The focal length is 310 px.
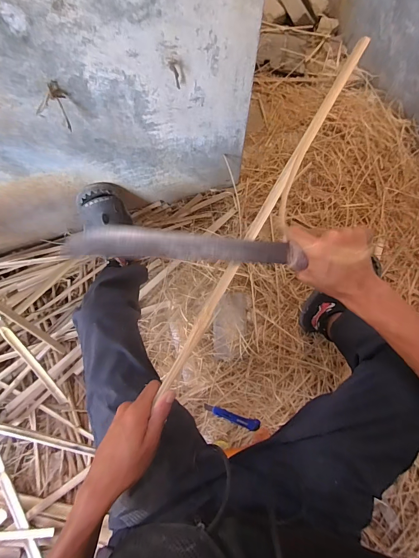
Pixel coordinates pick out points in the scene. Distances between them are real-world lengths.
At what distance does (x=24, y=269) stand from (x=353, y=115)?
1274mm

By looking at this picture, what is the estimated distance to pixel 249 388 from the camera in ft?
3.00

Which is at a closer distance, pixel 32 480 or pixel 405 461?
pixel 405 461

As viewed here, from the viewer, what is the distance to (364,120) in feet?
3.71

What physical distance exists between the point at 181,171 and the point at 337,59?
0.94 m

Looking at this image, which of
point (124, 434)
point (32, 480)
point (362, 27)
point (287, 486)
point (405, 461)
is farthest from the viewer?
point (362, 27)

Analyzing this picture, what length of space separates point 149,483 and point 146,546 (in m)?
0.18

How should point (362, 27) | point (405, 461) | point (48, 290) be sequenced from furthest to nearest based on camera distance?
1. point (362, 27)
2. point (48, 290)
3. point (405, 461)

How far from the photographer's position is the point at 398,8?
1066mm

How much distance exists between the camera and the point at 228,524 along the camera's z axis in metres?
0.33

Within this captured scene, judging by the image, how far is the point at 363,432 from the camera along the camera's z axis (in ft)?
1.56

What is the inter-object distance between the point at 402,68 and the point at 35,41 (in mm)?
1212

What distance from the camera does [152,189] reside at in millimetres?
993

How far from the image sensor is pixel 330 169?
3.595 feet

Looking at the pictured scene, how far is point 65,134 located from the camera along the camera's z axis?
71.5cm

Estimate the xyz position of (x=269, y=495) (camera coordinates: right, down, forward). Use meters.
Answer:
(0.099, 0.355, 0.514)

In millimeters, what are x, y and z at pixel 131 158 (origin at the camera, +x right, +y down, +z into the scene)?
(-208, -324, 841)

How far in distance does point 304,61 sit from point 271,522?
1573 mm

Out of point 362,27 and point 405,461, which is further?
point 362,27

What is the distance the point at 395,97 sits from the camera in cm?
118.4

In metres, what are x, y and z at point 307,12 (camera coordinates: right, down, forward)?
(0.420, -1.137, 1.341)

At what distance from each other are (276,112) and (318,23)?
486 millimetres

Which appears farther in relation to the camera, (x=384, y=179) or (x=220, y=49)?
(x=384, y=179)
